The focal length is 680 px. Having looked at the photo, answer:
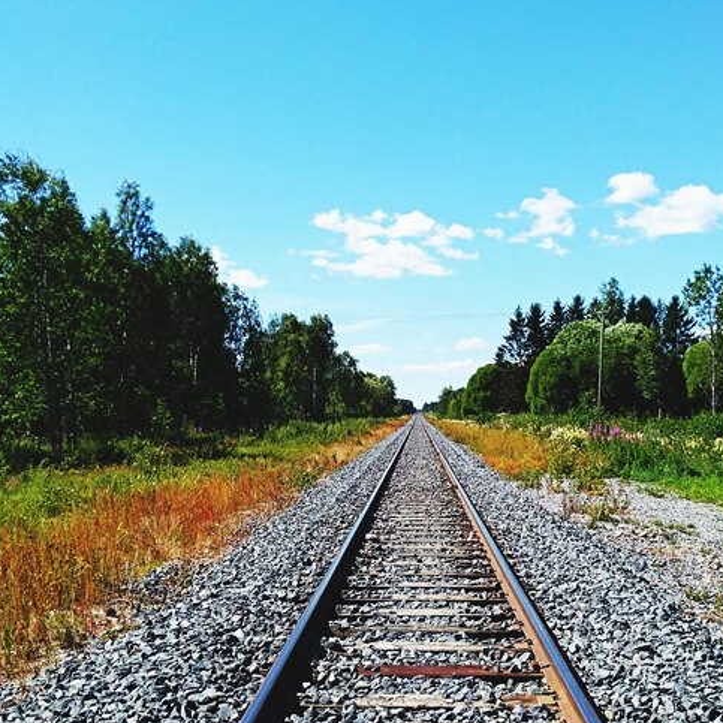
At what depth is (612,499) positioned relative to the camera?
39.4 ft

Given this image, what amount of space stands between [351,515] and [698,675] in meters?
7.05

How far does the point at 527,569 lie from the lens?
6.85 m

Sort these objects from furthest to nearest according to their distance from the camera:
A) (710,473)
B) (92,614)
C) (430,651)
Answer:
1. (710,473)
2. (92,614)
3. (430,651)

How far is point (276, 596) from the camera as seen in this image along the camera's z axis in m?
5.99

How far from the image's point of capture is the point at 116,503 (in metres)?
10.4

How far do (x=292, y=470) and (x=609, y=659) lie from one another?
1364 centimetres

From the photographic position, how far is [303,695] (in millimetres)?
3815

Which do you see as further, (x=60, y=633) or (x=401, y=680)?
(x=60, y=633)

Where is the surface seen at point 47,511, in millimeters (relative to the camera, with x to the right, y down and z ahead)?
(-4820, 2314, 10566)

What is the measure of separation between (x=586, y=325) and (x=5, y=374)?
31.7 m

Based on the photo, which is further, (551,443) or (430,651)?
(551,443)

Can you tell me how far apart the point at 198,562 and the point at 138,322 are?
80.2 feet

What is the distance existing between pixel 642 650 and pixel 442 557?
10.4 ft

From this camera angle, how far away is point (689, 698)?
11.9 feet

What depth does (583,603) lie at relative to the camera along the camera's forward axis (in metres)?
5.56

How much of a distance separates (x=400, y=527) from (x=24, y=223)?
15.3 meters

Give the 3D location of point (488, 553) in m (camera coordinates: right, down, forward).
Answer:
(1.40, 2.11, 7.32)

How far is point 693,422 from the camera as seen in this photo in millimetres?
20172

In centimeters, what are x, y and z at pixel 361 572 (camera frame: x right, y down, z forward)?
(0, 215, 679)

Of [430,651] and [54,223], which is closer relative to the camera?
[430,651]

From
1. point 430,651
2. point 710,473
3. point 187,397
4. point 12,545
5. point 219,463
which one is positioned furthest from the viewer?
point 187,397

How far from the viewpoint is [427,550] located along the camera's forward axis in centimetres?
782
